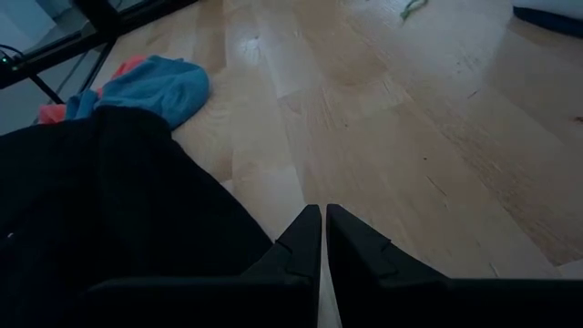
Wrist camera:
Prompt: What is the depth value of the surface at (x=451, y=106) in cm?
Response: From the viewpoint of this photo, the surface at (x=451, y=106) is 17.9 cm away.

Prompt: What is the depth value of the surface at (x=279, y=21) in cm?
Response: From the viewpoint of this photo, the surface at (x=279, y=21) is 34.4 cm away.

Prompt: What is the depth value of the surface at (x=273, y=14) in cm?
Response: From the viewpoint of this photo, the surface at (x=273, y=14) is 36.3 cm away.

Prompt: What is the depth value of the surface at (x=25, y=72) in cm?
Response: From the viewpoint of this photo, the surface at (x=25, y=72) is 52.6 cm away.

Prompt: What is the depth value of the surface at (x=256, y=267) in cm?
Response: From the viewpoint of this photo, the surface at (x=256, y=267) is 6.2 cm away.

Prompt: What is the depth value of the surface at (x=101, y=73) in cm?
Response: From the viewpoint of this photo, the surface at (x=101, y=73) is 42.9 cm away.

